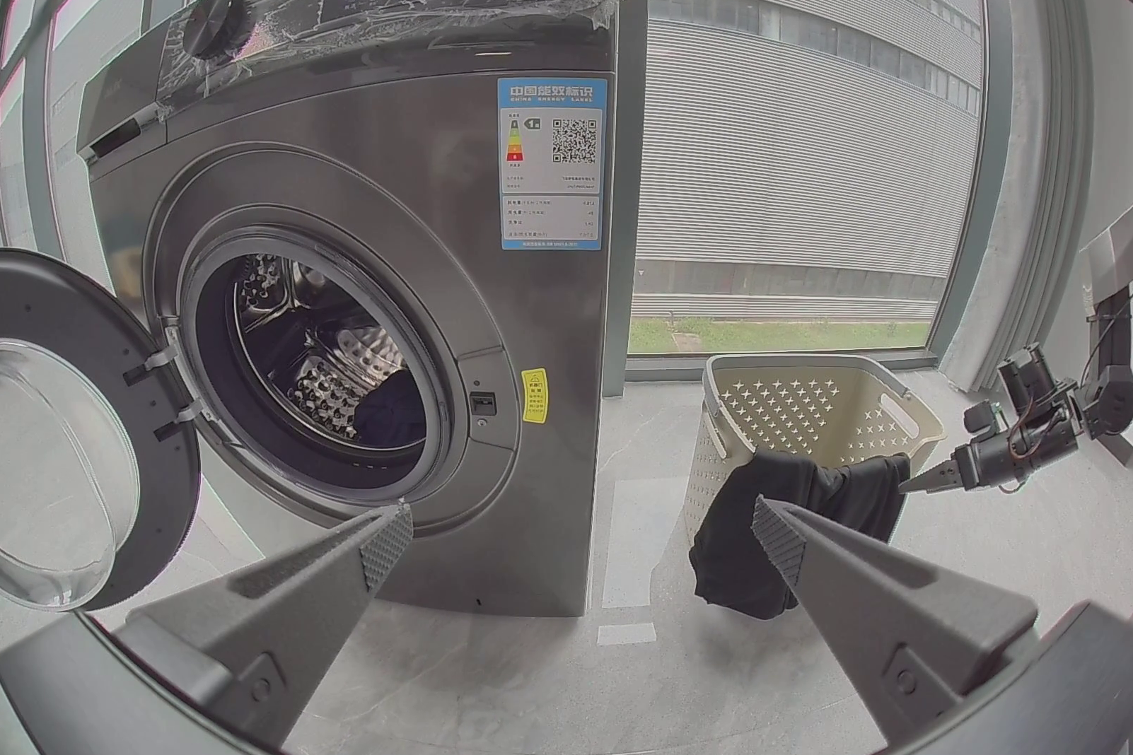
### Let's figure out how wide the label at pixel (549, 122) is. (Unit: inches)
2.6 inches.

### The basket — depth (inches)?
25.3 inches.

